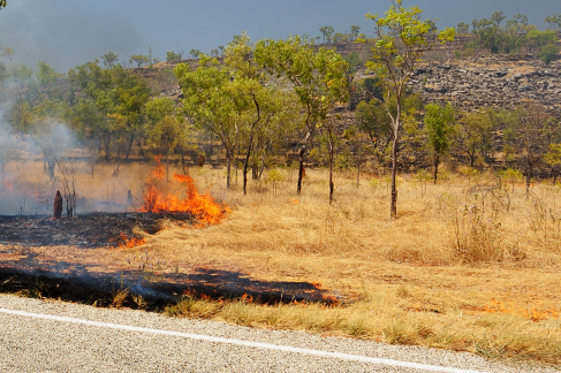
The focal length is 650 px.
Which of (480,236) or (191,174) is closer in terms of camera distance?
(480,236)

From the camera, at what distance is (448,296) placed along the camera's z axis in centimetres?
956

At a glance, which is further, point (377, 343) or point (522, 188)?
point (522, 188)

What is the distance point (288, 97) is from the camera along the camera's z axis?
3439 centimetres

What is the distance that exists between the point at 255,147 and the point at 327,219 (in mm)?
21184

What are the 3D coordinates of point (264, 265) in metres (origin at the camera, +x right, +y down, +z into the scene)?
(-0.33, 1.47, 12.08)

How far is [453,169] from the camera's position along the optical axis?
5703 centimetres

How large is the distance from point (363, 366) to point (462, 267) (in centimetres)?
753

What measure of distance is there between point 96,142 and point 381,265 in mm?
47054

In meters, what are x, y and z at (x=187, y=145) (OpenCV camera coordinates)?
(-7.40, -3.21, 50.56)

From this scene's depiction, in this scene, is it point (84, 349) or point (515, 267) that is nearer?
point (84, 349)

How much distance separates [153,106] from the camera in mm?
50632

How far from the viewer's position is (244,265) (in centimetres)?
1189

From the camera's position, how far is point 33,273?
871cm

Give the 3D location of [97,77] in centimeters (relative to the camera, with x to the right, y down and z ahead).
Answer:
(-1767, -1052, 6092)

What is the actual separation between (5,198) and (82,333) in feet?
98.0

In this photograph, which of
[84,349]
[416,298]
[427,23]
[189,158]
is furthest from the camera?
[189,158]

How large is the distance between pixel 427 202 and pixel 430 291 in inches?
642

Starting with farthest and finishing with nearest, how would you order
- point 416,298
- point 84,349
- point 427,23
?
1. point 427,23
2. point 416,298
3. point 84,349

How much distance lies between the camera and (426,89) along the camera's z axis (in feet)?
259

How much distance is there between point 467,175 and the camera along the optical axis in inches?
1856

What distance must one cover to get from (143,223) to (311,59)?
1587 centimetres

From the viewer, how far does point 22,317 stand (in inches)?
251
